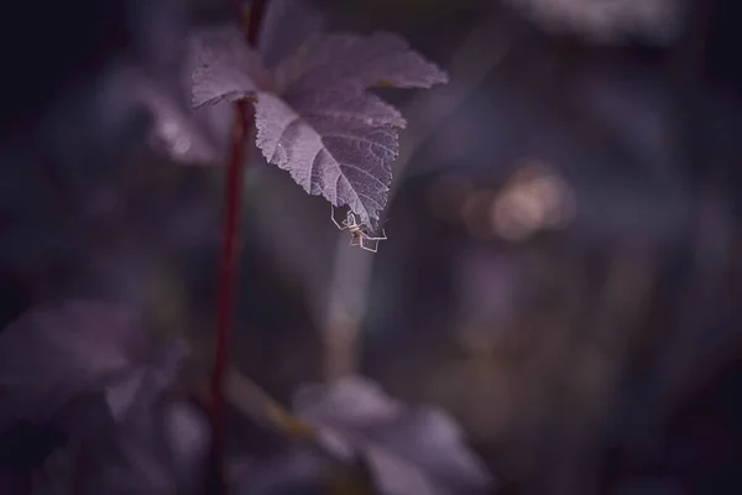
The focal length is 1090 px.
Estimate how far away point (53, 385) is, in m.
0.280
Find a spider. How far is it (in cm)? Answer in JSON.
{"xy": [358, 232], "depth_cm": 26.7}
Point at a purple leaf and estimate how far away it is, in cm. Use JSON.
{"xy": [341, 118], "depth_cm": 25.7}
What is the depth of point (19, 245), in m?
0.354
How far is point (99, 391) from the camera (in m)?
0.282
